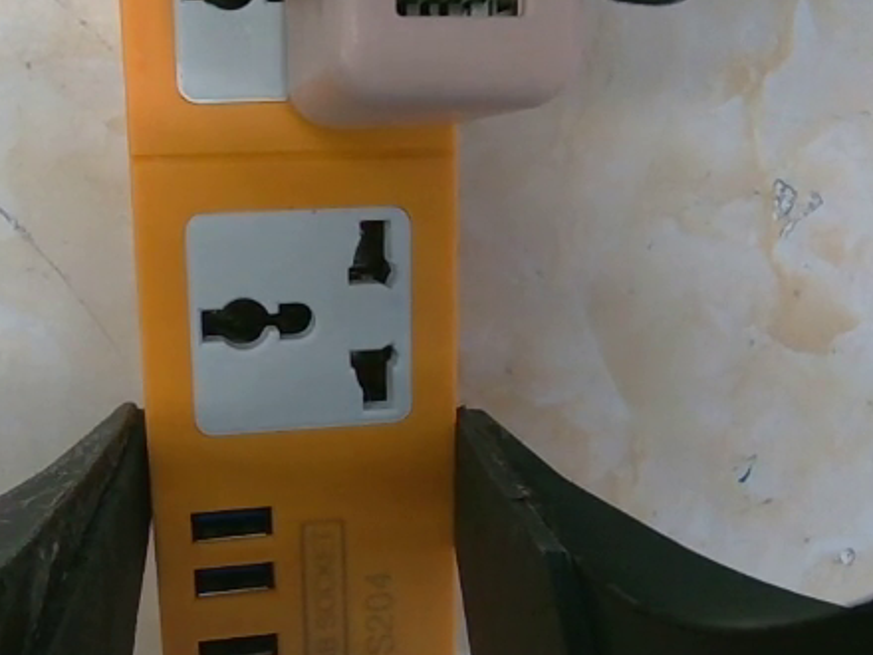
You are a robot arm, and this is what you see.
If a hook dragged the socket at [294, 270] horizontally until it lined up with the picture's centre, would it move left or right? right
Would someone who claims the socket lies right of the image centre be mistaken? yes
